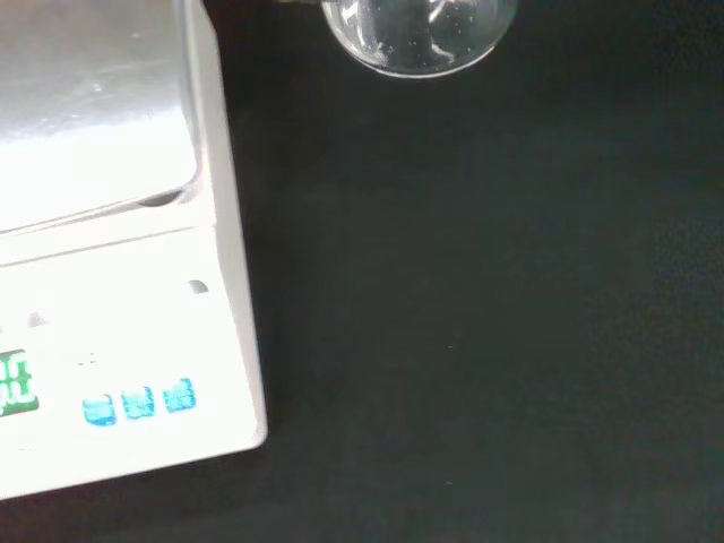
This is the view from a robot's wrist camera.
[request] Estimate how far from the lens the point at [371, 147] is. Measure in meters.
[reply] Around 0.356m.
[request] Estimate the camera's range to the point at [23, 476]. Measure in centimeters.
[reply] Around 27.8cm.
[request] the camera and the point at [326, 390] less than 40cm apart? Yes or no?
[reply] Yes.
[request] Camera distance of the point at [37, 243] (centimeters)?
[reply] Around 28.7cm.
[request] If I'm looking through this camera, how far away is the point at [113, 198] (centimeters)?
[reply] Around 27.6cm.
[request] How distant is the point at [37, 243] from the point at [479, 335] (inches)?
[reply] Around 7.5in.
